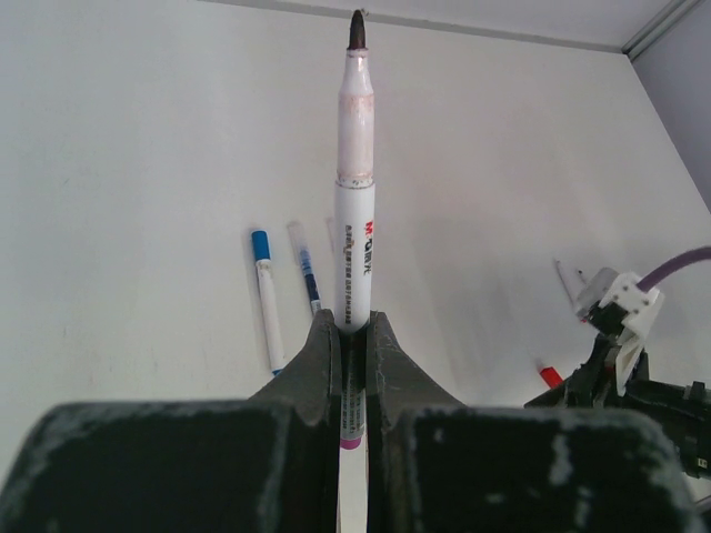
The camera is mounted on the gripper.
Determine the additional camera distance of point [513, 103] over point [18, 290]. Round it. Answer: Approximately 30 cm.
How much further from the camera does point [294, 172] appear to be than point [366, 117]? Round it. Answer: Approximately 39 cm.
What's the camera-distance offset of point [211, 126] beyond point [23, 258]? Round it. Answer: Approximately 11 cm.
Point [211, 126] to point [366, 117], how far? Round it. Answer: Approximately 43 cm.
Can you estimate how far point [513, 103] is from point [102, 132]? Round it. Answer: Approximately 55 cm.
Point [102, 132] is less than 30 cm from camera, true? (yes/no) Answer: No.
Distance from point [294, 172] to point [23, 258]? Round it. Answer: Approximately 27 cm.
